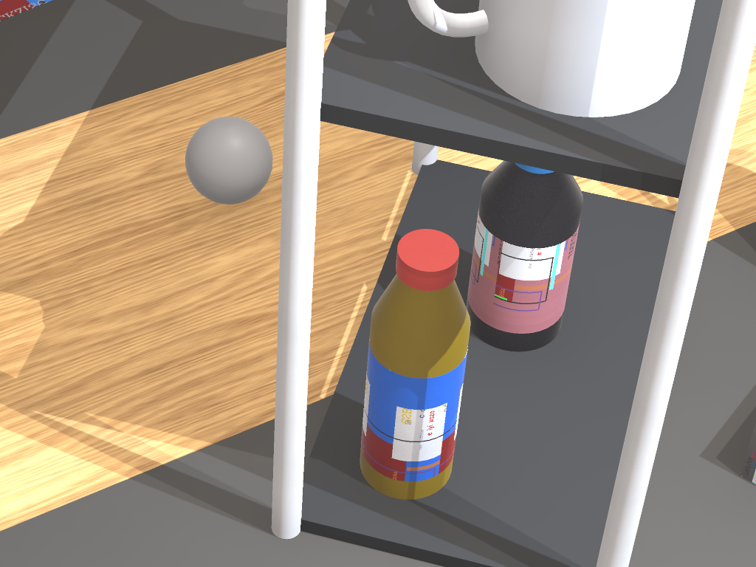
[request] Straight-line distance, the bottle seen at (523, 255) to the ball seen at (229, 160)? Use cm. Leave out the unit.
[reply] 20.7
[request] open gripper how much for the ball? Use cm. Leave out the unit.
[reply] 5.2
